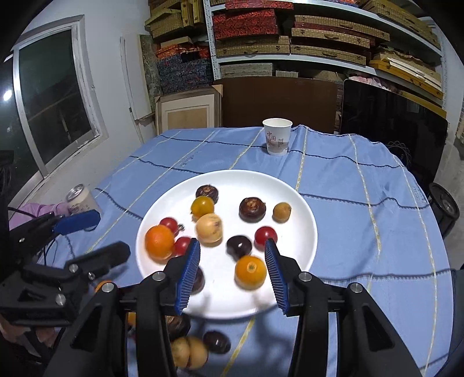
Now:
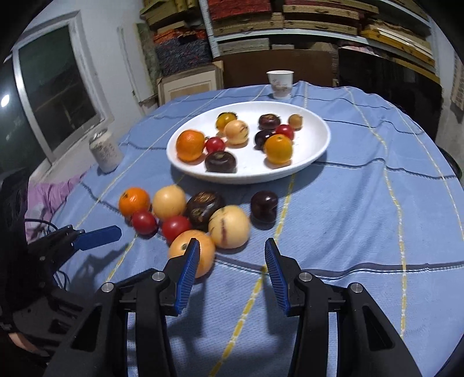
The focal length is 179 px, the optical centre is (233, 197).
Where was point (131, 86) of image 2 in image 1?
[129, 102]
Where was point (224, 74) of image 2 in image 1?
[223, 100]
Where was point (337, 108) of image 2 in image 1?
[337, 175]
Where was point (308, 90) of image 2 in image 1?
[307, 140]
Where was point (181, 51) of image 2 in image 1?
[182, 70]
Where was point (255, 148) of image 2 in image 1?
[229, 250]
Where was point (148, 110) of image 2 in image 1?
[144, 129]
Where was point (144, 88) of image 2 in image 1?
[142, 105]
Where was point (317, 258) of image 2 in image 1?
out of view
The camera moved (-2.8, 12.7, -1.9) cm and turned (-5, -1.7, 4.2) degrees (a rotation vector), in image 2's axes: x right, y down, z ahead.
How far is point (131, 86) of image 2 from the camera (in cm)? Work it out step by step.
Match in image 1: (129, 102)
Lens distortion: too large to triangulate
Depth ≈ 112.2 cm
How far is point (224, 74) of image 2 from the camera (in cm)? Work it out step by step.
Match in image 1: (223, 100)
Lens distortion: too large to triangulate
Depth ≈ 115.1 cm
